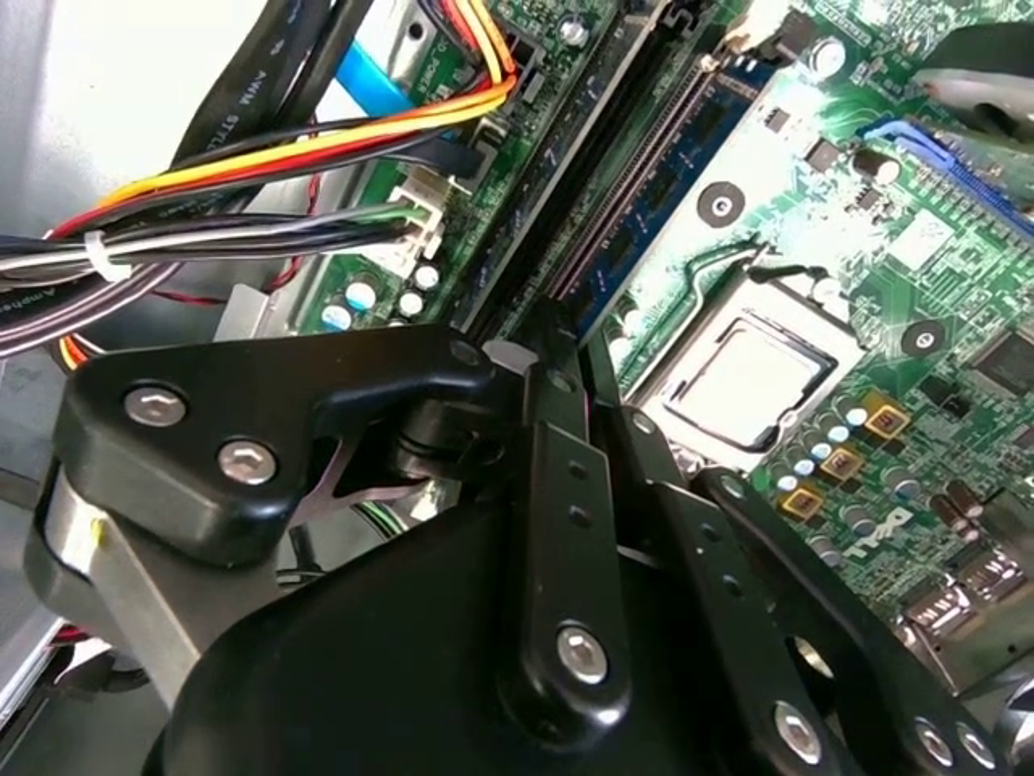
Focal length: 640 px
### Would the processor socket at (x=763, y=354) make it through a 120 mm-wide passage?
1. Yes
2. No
1.

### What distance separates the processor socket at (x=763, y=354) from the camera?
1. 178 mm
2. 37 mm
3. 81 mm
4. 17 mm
1.

